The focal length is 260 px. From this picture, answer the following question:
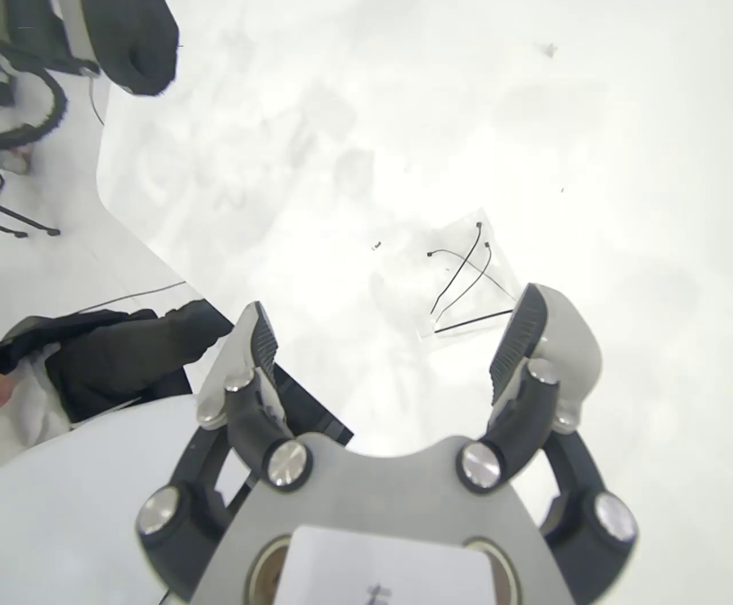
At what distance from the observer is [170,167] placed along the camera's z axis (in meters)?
0.352

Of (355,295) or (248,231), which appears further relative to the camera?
(248,231)

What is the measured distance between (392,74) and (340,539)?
0.311 meters

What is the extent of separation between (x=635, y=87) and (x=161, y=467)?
0.543 m

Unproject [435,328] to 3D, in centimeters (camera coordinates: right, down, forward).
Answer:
(4.7, 4.6, 25.8)

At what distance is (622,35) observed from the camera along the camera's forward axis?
0.182 meters

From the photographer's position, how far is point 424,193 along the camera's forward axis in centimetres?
24.5

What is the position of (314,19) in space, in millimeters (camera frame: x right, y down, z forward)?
(-75, -267, 259)

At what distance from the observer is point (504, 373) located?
85 millimetres

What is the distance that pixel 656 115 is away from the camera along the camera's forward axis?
182 millimetres

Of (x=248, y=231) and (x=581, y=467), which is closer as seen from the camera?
(x=581, y=467)

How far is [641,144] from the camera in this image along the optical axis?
0.613 feet

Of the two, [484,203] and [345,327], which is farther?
[345,327]

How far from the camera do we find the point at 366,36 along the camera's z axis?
0.800 feet

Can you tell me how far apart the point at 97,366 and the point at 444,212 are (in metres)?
0.895

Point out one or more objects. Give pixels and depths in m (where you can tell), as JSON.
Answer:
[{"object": "zip ties", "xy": [457, 272]}, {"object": "small white sticker", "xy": [382, 572], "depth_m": 0.044}]

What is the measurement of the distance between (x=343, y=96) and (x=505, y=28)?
0.150m

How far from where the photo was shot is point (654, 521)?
215mm
